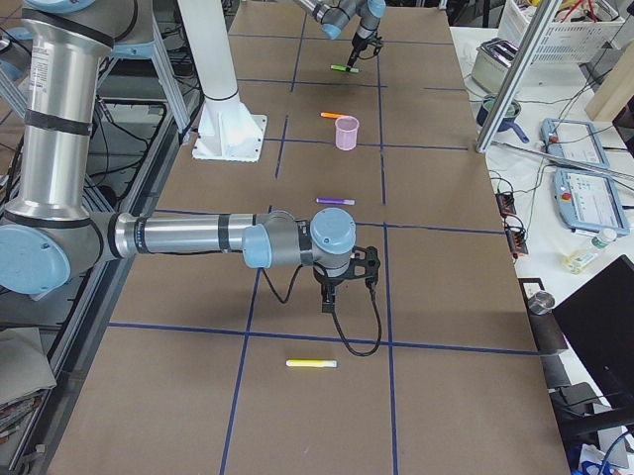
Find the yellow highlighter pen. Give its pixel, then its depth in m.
(319, 363), 0.972 m
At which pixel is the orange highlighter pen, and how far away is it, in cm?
(323, 114), 157.4 cm
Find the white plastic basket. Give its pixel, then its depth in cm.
(563, 41), 187.8 cm
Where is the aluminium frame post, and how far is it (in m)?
(544, 16), 1.018 m
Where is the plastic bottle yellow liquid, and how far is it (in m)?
(576, 261), 1.213 m
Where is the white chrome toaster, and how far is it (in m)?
(493, 59), 1.745 m
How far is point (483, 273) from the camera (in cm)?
113.5
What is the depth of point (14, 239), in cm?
54.7
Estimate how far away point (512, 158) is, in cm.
157.0
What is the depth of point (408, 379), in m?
0.955
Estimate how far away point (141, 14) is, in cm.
63.6
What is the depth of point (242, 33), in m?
1.975
